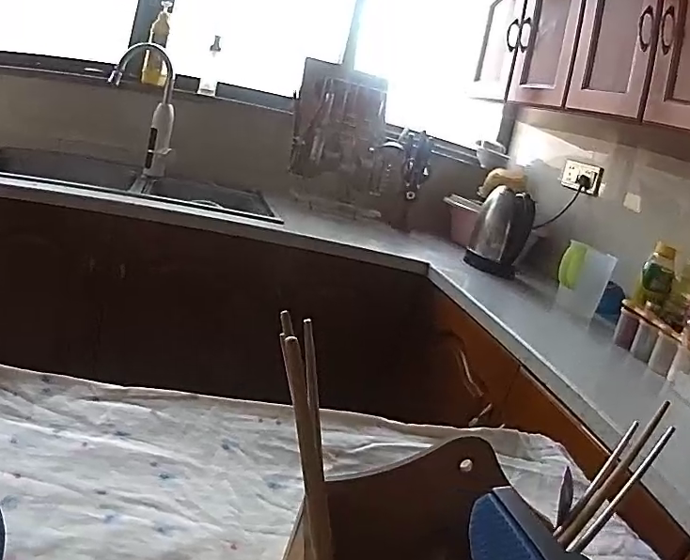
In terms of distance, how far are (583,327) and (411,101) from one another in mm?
1108

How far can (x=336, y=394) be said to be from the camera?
139.4cm

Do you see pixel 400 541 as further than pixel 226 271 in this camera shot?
No

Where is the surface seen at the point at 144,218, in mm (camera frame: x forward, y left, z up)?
(1162, 416, 134)

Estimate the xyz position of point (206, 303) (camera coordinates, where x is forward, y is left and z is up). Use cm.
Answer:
(125.4, 30.5, -5.2)

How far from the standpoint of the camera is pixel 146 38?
1.696 metres

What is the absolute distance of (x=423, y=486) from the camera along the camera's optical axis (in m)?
0.274

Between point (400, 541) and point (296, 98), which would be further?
point (296, 98)

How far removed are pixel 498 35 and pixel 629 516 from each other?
1.507m

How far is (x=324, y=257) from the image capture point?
1.285m

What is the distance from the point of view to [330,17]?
1846mm

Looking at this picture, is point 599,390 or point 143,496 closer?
point 143,496

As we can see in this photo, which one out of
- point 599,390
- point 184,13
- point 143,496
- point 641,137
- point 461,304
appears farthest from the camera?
point 184,13

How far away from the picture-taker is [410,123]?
2.005m

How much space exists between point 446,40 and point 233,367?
140.1cm

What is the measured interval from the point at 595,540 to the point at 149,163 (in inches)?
55.81

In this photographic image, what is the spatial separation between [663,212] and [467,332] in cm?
68.1

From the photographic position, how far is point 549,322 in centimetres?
115.6

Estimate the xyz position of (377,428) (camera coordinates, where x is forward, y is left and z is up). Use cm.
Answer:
(60.4, -3.7, -15.6)

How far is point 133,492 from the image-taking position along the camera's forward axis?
41.0 cm

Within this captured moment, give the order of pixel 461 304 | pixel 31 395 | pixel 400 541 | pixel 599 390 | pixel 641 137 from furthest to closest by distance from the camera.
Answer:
pixel 641 137 > pixel 461 304 > pixel 599 390 > pixel 31 395 > pixel 400 541

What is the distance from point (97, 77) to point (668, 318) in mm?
1665

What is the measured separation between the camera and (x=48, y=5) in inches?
63.02
